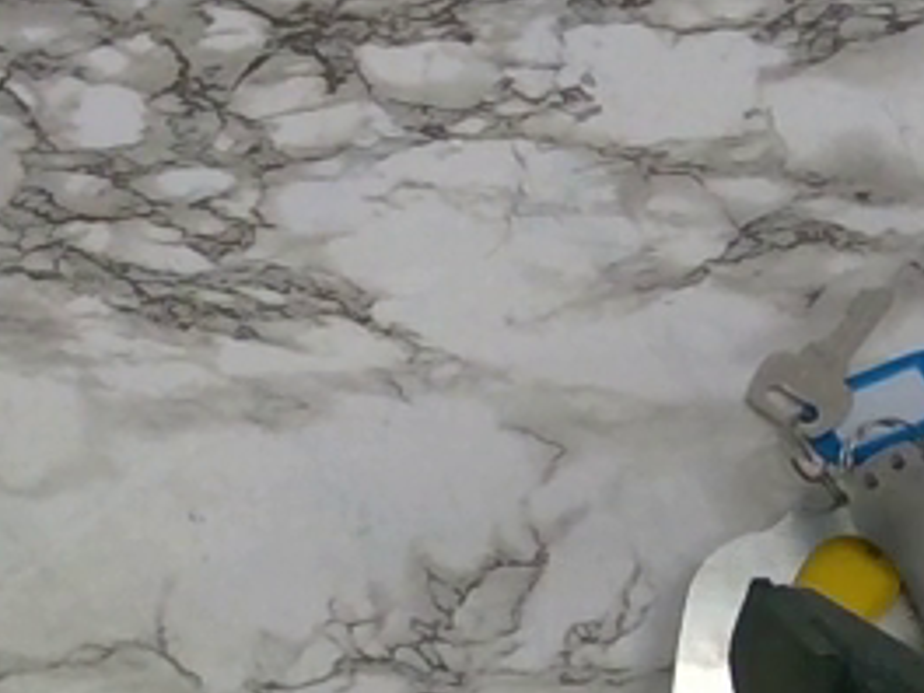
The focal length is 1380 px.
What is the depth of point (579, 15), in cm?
39.7
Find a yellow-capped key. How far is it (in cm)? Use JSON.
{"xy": [866, 575], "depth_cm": 33.6}
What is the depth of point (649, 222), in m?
0.374
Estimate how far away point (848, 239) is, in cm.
37.6
